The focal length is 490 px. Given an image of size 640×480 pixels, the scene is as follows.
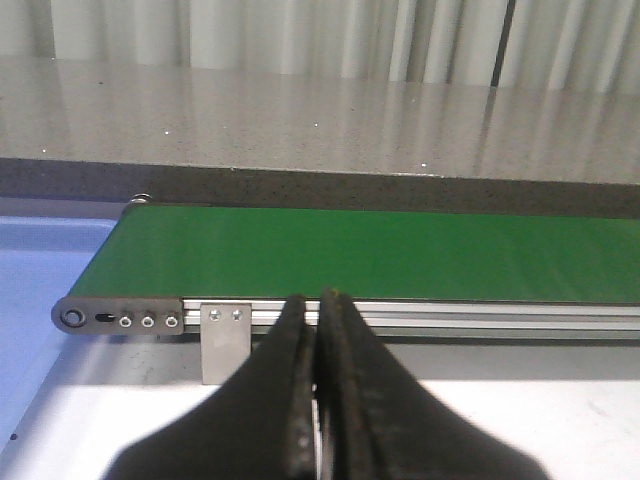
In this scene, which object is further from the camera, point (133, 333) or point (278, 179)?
point (278, 179)

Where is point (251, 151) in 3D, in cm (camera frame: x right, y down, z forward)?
(-7.7, -7.4, 54.6)

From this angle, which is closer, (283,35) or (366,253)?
(366,253)

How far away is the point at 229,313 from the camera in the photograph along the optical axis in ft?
1.07

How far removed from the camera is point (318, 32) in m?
1.10

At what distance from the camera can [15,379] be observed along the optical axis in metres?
0.34

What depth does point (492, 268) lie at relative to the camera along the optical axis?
0.39 metres

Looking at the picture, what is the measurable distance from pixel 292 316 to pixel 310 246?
296mm

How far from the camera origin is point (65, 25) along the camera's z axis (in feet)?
3.33

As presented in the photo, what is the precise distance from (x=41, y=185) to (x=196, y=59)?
67.7 centimetres

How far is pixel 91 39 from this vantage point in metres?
1.03

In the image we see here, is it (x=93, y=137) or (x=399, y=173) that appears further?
(x=93, y=137)

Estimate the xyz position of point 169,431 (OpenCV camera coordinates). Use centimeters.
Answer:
(-2.0, 2.8, 6.5)

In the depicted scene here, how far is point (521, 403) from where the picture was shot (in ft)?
1.17

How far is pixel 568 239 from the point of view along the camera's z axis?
17.59 inches

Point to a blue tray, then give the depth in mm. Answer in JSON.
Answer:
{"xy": [40, 290], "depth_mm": 437}

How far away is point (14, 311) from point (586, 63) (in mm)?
1231

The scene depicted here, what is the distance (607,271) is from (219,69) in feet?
2.96
